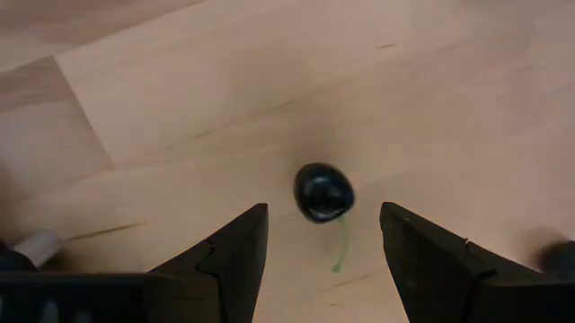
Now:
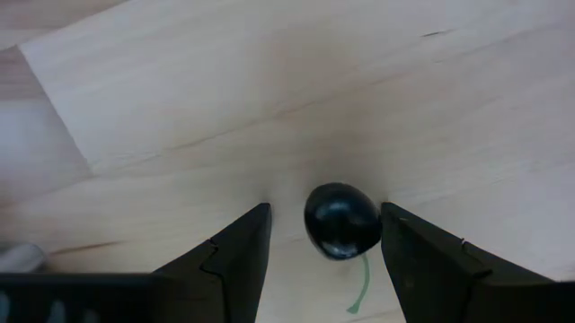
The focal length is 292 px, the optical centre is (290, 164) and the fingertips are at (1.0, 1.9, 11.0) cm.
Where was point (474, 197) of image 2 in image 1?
[424, 172]
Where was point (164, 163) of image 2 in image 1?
[172, 155]
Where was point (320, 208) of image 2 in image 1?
[307, 183]
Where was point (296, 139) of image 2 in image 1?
[279, 131]
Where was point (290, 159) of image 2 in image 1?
[275, 147]
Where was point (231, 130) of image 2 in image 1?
[226, 126]
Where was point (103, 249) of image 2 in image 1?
[116, 234]
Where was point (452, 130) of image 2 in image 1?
[403, 120]
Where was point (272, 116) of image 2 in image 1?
[259, 114]
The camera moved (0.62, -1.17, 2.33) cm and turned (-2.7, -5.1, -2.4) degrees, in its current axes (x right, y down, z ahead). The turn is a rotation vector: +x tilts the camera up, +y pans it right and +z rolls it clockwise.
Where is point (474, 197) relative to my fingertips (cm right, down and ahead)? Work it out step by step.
Match in image 1: (424, 172)
Lens distortion: small
Corrected for the turn = (424, 172) rotated by (2.7, 5.1, 2.4) degrees = (457, 165)
Parallax in y = 165 - 197 = -32 px
Pixels from centre = 165 - 164 = 1 px
Depth = (focal length × move down - pixels from centre × move ahead) / parallax = (292 × (-1.17) - 1 × 2.33) / (-32) = (-341.64 - 2.33) / (-32) = -343.97 / (-32) = 10.7 cm
Right of the camera = (x - centre x) × depth / focal length = (474 - 290) × 10.7 / 292 = 6.7 cm
Down from the camera = (y - centre y) × depth / focal length = (197 - 164) × 10.7 / 292 = 1.2 cm
From the fingertips = (right, down, depth) - fingertips = (6.7, 1.2, 10.7) - (1.0, 1.9, 11.0) = (5.7, -0.7, -0.3) cm
Between the fingers? no
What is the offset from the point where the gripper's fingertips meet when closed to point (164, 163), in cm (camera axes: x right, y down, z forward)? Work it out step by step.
Match in image 1: (172, 155)
Lens distortion: small
Corrected for the turn = (172, 155) rotated by (2.7, 5.1, 2.4) degrees = (202, 137)
Parallax in x = 202 - 164 = 38 px
Pixels from centre = 202 - 290 = -88 px
Depth = (focal length × move right - pixels from centre × move ahead) / parallax = (292 × 0.62 - (-88) × 2.33) / 38 = (181.04 - (-205.04)) / 38 = 386.08 / 38 = 10.2 cm
Right of the camera = (x - centre x) × depth / focal length = (164 - 290) × 10.2 / 292 = -4.4 cm
Down from the camera = (y - centre y) × depth / focal length = (163 - 164) × 10.2 / 292 = 0.0 cm
From the fingertips = (right, down, depth) - fingertips = (-4.4, 0.0, 10.2) - (1.0, 1.9, 11.0) = (-5.4, -1.9, -0.8) cm
Between the fingers? no
